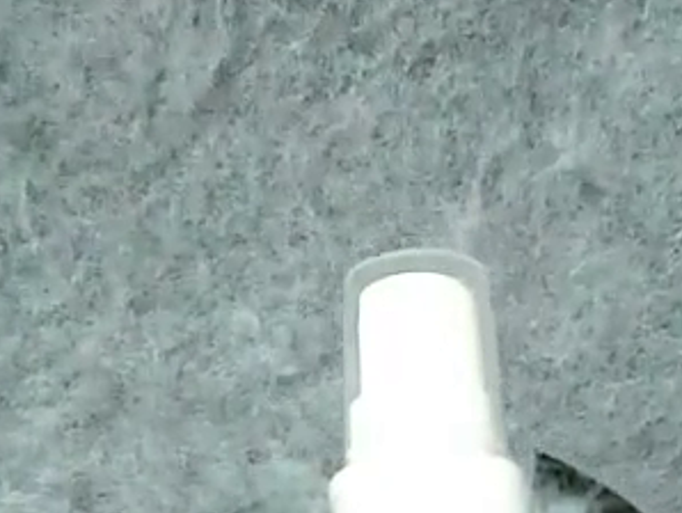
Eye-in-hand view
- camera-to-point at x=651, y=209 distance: 19.6 centimeters
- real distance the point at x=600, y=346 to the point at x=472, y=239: 3.5 centimeters
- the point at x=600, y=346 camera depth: 20.6 centimeters
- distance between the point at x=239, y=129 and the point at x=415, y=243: 4.0 centimeters
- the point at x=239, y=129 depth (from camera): 19.8 centimeters
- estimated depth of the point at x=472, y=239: 20.0 centimeters
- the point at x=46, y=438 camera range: 22.5 centimeters
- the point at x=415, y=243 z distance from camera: 20.2 centimeters
